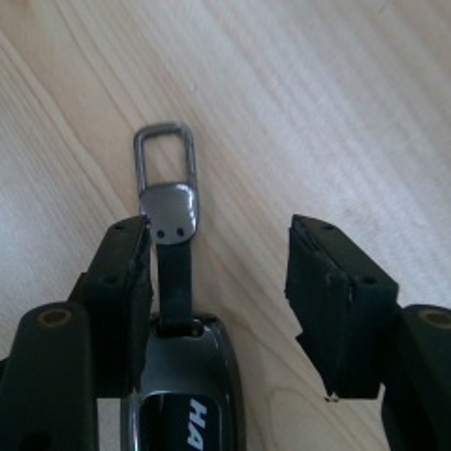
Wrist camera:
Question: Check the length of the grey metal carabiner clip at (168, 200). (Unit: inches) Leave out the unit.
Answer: 1.7

